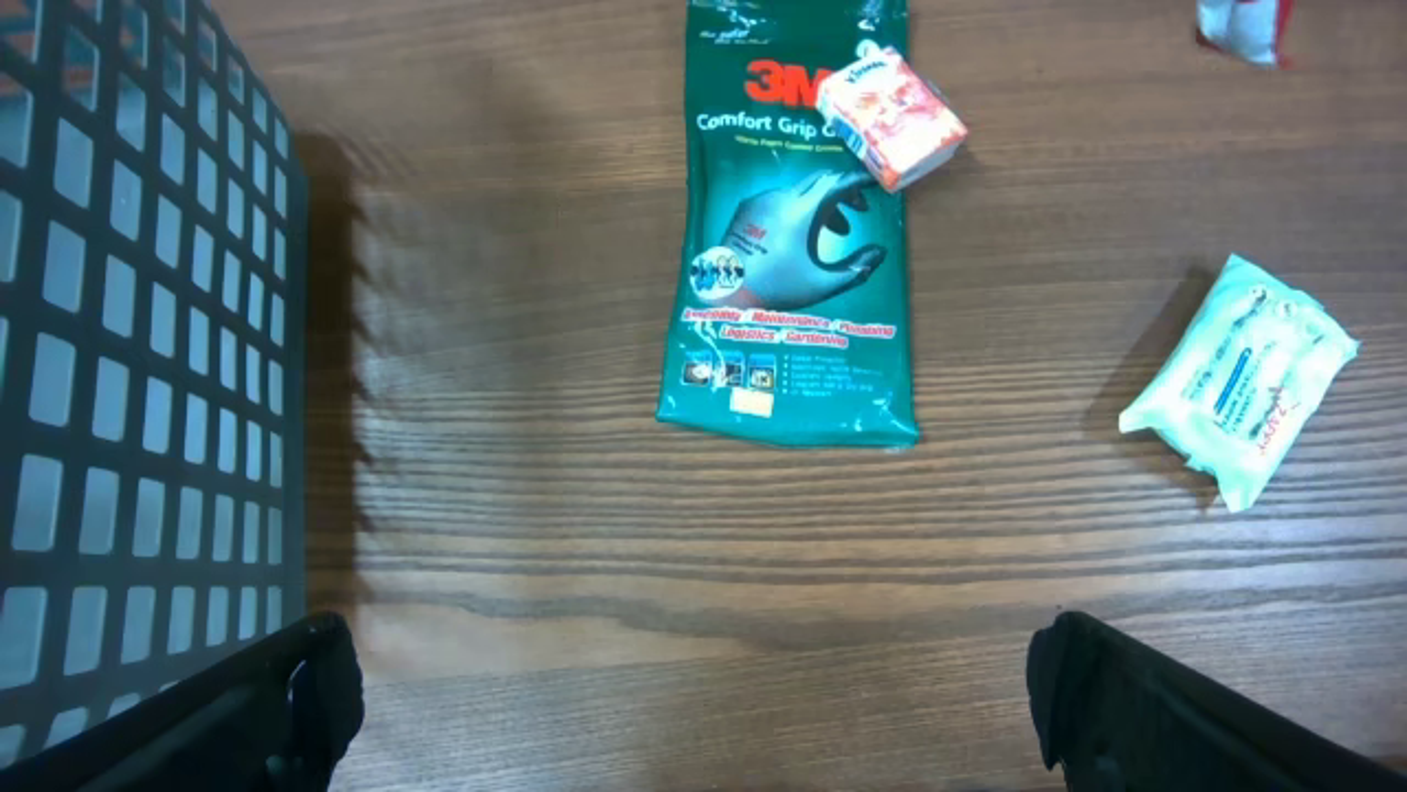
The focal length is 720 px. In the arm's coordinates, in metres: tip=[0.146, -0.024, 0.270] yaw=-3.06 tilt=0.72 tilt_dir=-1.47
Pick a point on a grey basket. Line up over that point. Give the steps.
Grey basket: pixel (154, 188)
Going straight down, the gripper lands at: (710, 606)
Gap right in the image ≈ -0.209 m
Gap up in the image ≈ 0.149 m
Image right, in the arm's axes = (cos(yaw), sin(yaw)) = (cos(-3.06), sin(-3.06)) = (-0.997, -0.082)
Image up, in the arm's axes = (-sin(yaw), cos(yaw)) = (0.082, -0.997)
Move = gap right × image right + gap up × image up = -0.209 × (-0.997, -0.082) + 0.149 × (0.082, -0.997) = (0.221, -0.131) m
Target = tip + move = (0.146, -0.024) + (0.221, -0.131) = (0.367, -0.155) m
Distance to move = √(0.221² + (-0.131)²) = 0.257 m
Lined up before moving (within 0.02 m)? 0.257 ≥ 0.02, so no
